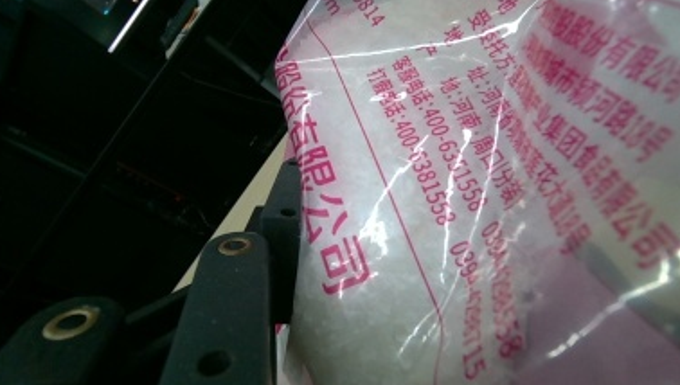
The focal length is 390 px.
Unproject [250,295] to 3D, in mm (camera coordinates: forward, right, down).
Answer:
(64, -14, 17)

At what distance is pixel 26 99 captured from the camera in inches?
49.17

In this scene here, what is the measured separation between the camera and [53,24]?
1.21 m

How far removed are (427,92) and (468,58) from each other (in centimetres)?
1.4

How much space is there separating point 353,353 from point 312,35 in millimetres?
93

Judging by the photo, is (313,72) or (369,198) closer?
(369,198)

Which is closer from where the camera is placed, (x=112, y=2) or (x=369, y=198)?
(x=369, y=198)

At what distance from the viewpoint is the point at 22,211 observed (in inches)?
47.49

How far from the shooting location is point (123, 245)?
133.1 cm

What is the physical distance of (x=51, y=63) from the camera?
1.23m

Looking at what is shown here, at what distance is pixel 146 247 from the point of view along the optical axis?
53.77 inches

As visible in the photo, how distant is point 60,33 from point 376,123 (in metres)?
1.49

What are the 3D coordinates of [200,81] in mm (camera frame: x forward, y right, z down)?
(1619, -572, -456)

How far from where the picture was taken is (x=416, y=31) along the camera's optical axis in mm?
109

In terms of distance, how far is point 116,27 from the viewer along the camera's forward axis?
1.30m

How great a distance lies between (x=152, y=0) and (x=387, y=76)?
1.49m
